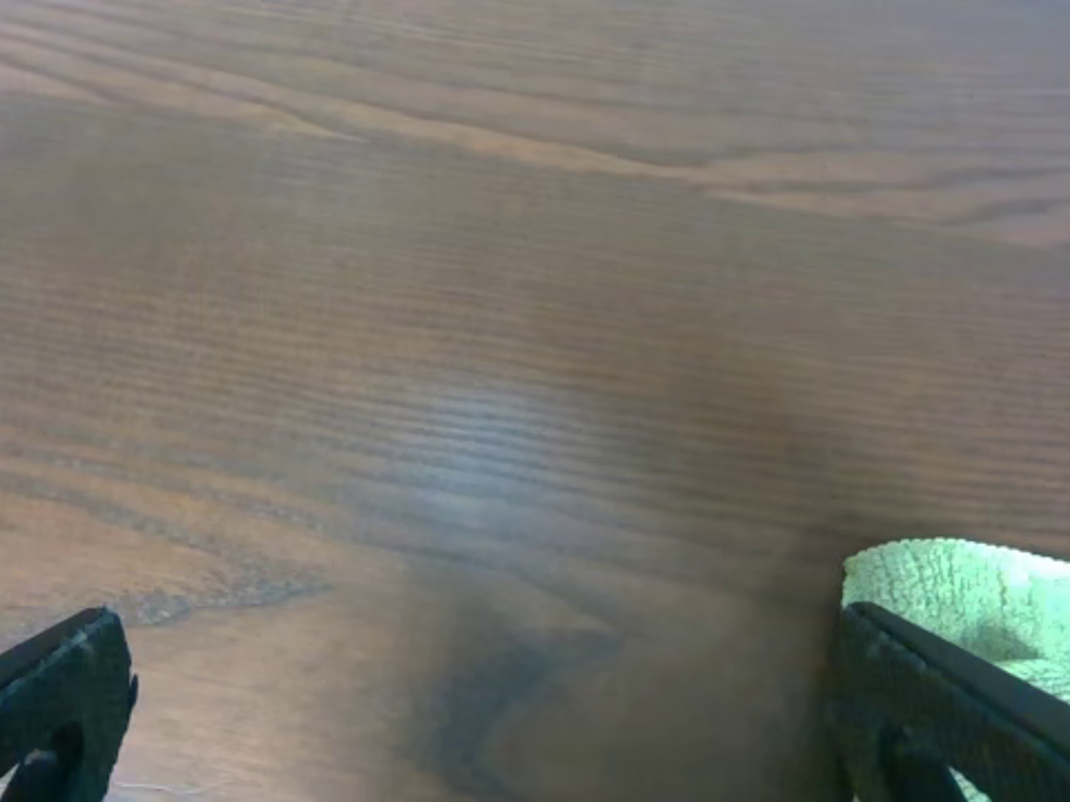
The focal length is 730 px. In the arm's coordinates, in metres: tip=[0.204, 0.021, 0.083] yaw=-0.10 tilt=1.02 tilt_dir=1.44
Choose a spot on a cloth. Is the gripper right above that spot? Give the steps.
Cloth: at (1066, 622)
Where the gripper would land: (447, 764)
Error right in the image ~ 0.159 m
Error up in the image ~ 0.033 m
Image right, in the arm's axes = (cos(yaw), sin(yaw)) = (cos(-0.10), sin(-0.10)) = (0.995, -0.100)
Image up, in the arm's axes = (-sin(yaw), cos(yaw)) = (0.100, 0.995)
Move = error right * image right + error up * image up = 0.159 * (0.995, -0.100) + 0.033 * (0.100, 0.995) = (0.162, 0.017) m
New position = tip + move = (0.204, 0.021) + (0.162, 0.017) = (0.366, 0.038) m
Distance to move = sqrt(0.162**2 + 0.017**2) = 0.163 m
Lined up (within 0.02 m)? 0.163 >= 0.02, so no
